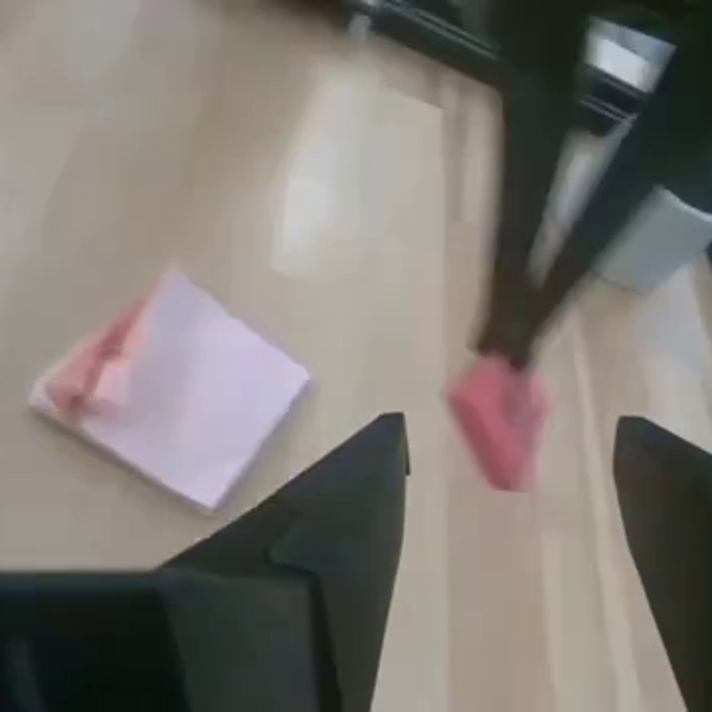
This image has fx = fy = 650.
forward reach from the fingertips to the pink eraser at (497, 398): 1.0cm
